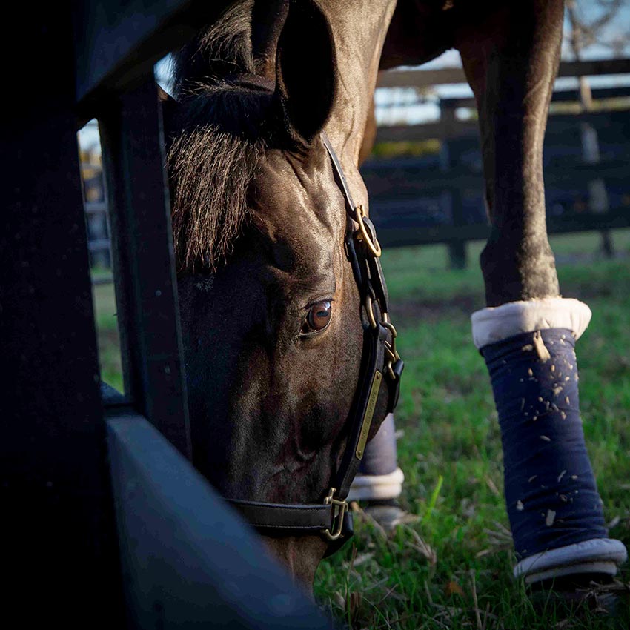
| depth at the brass nameplate | 1.38 meters. |
| the brass nameplate long side | 0.11 meters. |
